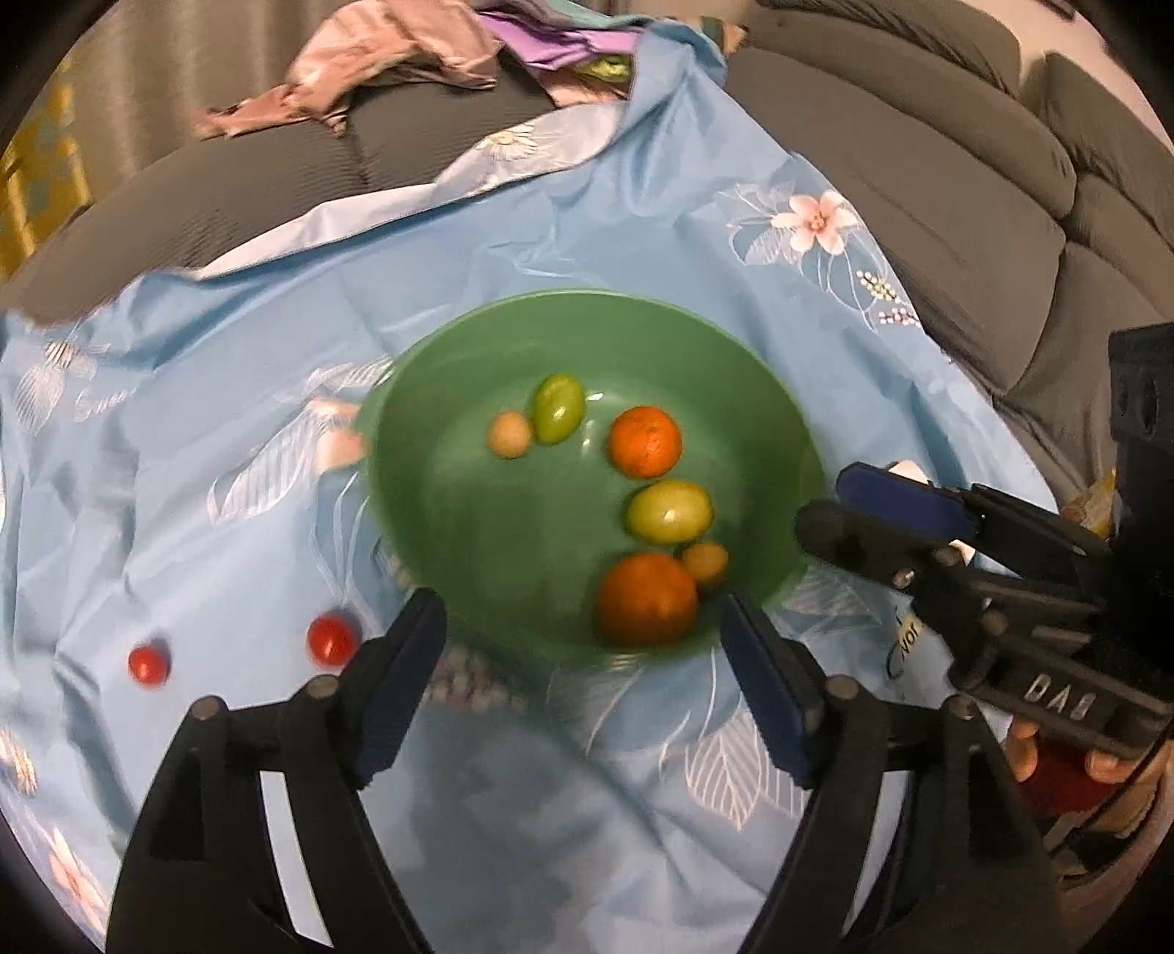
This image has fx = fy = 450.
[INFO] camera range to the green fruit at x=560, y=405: 26.0 centimetres
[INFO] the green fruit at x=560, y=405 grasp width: 3.2 centimetres
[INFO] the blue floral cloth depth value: 50.4 centimetres
